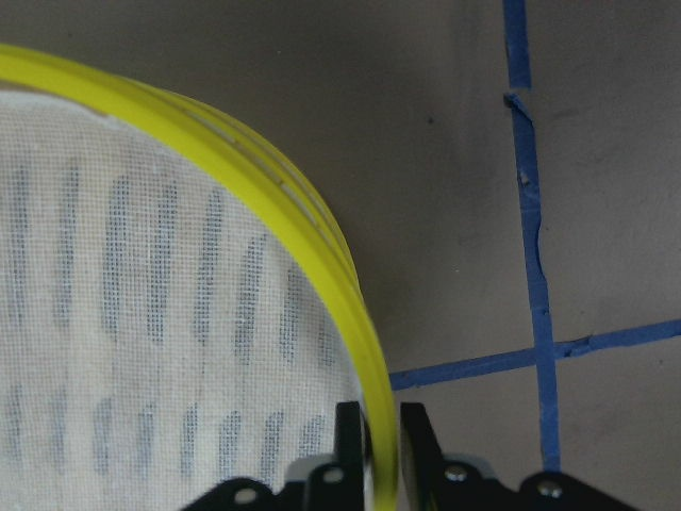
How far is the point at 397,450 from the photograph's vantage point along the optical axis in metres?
0.131

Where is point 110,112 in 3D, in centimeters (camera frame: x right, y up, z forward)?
(-4.9, 3.0, 10.5)

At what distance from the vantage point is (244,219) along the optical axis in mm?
143

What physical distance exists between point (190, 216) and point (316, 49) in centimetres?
11.5

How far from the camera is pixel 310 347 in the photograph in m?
0.152

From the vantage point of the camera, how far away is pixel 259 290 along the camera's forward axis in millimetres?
151

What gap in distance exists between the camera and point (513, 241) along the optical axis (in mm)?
243

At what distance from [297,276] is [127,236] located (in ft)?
0.166

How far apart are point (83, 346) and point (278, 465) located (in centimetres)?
7.3

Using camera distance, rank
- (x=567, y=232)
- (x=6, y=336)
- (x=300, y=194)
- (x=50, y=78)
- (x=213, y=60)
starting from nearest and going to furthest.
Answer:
(x=50, y=78) < (x=300, y=194) < (x=6, y=336) < (x=213, y=60) < (x=567, y=232)

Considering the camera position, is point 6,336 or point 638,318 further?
point 638,318

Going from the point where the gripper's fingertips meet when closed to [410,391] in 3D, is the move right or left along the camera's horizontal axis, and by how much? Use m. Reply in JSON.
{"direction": "right", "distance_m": 0.023}

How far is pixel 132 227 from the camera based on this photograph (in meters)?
0.143

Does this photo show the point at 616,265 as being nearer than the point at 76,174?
No

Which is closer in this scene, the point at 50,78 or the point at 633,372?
the point at 50,78

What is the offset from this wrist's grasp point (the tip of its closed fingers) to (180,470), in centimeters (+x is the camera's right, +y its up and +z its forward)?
(-6.6, -1.4, 0.6)

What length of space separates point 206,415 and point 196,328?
0.030 metres

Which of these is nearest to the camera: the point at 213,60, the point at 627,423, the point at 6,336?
the point at 6,336

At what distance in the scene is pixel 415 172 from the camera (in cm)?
23.3

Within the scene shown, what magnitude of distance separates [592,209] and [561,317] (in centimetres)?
5.7

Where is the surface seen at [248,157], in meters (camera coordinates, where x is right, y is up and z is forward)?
(-0.023, 0.024, 0.121)

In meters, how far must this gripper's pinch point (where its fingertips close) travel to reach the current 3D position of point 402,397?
0.102

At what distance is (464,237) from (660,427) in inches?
6.24

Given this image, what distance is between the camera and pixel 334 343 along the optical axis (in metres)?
0.150

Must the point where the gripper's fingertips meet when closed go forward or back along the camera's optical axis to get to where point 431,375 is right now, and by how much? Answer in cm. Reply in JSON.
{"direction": "forward", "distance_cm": 9.7}

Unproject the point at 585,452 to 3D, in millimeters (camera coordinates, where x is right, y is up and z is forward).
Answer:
(134, -109, 273)

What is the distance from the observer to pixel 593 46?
0.225 meters
